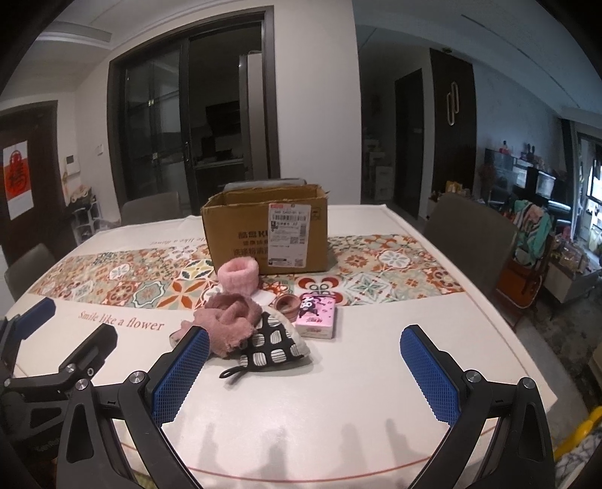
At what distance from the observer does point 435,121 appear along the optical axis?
1.94 metres

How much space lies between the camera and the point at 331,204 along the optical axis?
1680 mm

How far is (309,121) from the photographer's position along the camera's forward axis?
4.549ft

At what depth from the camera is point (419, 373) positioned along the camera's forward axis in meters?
0.08

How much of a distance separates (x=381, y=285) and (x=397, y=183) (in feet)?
11.36

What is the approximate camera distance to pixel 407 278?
1.396ft

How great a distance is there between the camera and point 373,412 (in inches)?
8.09

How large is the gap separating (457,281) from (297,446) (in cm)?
41.8

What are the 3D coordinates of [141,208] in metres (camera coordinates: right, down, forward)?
(-0.765, -0.238, 0.877)

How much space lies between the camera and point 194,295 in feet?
1.33

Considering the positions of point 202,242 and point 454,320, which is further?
point 202,242

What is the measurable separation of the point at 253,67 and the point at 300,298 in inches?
72.81

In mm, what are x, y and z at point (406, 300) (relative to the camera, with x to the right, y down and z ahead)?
(175, 72, 369)

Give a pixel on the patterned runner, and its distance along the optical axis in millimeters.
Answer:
[376,270], 460 millimeters

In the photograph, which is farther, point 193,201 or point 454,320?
point 193,201

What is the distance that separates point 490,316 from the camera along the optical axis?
30.1 centimetres

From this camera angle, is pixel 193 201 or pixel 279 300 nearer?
pixel 279 300

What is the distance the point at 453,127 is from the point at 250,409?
9.792ft
